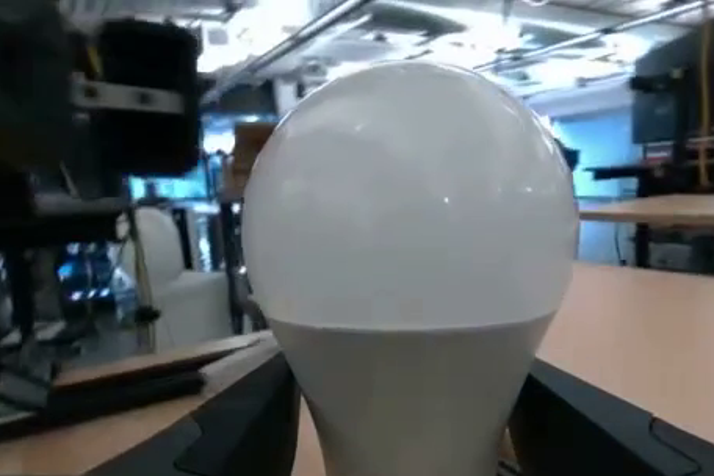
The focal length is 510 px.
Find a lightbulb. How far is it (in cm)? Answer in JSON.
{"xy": [412, 232], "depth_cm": 6.8}
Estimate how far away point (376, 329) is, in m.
0.07
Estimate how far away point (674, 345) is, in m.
0.59
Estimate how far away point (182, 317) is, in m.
2.16
